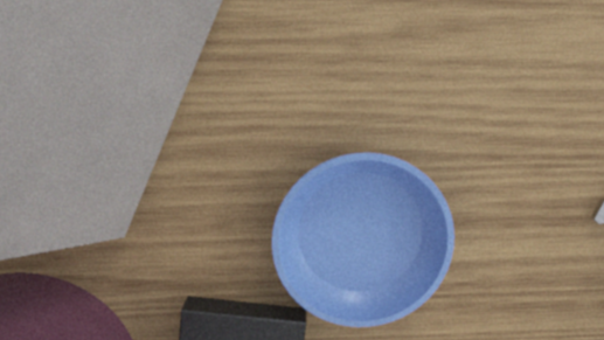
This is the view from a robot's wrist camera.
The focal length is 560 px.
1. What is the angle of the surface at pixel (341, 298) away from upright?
44°
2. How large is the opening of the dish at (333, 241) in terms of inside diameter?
5.2 cm
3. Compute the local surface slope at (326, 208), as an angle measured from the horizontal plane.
0°
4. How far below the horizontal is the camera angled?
79°
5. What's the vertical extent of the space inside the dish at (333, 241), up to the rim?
1.0 cm
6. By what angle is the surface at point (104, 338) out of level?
88°
